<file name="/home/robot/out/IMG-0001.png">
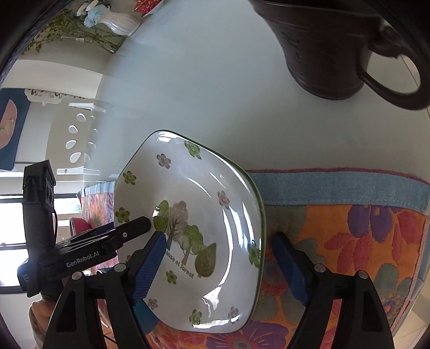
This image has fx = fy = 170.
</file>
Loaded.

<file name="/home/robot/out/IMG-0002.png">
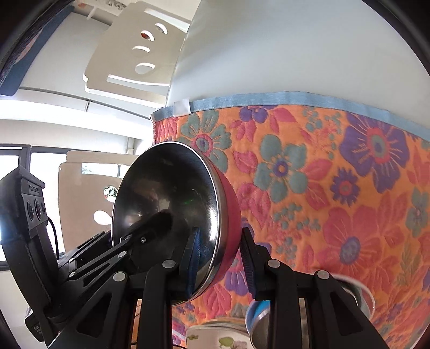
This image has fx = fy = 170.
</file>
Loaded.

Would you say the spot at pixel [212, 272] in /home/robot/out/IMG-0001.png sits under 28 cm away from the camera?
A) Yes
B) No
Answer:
A
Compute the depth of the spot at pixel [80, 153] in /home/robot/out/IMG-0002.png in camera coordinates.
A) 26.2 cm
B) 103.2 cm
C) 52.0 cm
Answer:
A
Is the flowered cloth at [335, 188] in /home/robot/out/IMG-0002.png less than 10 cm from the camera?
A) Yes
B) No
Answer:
B
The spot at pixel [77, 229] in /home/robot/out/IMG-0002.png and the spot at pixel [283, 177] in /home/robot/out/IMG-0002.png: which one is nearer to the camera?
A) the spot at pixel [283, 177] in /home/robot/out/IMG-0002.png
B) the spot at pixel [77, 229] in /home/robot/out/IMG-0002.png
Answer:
A
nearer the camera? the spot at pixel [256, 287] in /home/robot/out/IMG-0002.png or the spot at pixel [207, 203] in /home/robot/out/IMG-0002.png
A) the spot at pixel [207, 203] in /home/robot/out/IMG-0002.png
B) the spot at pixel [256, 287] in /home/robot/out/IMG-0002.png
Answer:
B
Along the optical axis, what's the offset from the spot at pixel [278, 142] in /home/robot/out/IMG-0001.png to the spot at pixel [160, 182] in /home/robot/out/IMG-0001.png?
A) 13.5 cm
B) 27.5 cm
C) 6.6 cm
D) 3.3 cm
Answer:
D
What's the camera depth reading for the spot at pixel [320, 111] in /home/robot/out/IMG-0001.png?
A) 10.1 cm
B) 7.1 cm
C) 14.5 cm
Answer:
A
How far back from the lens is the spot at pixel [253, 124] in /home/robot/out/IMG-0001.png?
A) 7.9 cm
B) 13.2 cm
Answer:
B
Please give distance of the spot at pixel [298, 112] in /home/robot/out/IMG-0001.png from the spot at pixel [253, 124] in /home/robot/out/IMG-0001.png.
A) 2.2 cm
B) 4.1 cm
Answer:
B
